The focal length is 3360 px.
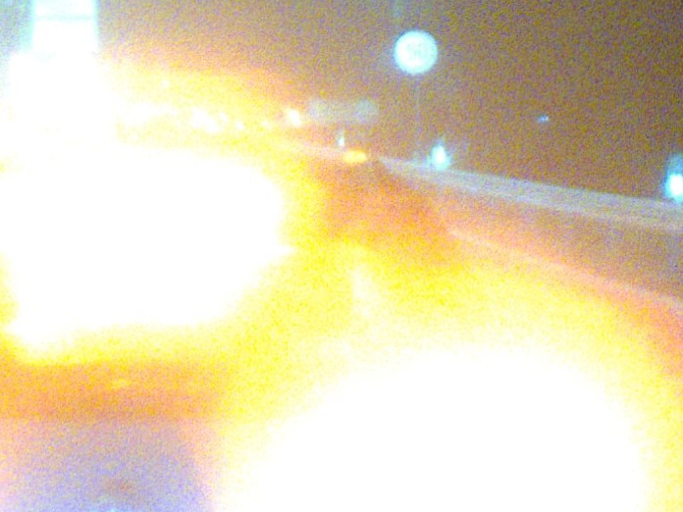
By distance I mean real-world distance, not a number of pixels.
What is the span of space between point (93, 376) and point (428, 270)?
632mm

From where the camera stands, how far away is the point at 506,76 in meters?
63.6

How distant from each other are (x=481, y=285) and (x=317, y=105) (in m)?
0.51

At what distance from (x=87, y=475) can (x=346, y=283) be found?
0.57 meters

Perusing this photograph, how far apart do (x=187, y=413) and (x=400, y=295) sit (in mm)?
441

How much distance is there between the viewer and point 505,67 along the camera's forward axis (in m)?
63.7

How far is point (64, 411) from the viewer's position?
547 cm

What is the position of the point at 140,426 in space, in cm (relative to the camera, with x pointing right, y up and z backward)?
(-33, -27, -547)

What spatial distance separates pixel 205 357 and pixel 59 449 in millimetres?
301

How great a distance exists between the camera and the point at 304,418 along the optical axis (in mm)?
5527

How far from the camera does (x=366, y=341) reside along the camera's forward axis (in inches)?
214

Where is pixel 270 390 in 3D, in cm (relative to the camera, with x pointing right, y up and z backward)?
(-12, -22, -554)

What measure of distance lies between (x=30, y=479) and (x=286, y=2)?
0.87m

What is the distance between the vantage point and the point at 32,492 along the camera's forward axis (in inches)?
213

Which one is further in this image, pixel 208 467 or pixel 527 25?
pixel 527 25

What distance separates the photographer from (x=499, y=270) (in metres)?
5.68

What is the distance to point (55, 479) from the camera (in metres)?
5.42

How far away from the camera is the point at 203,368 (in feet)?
18.3

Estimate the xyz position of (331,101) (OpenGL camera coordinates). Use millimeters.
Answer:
(-15, 243, -5301)
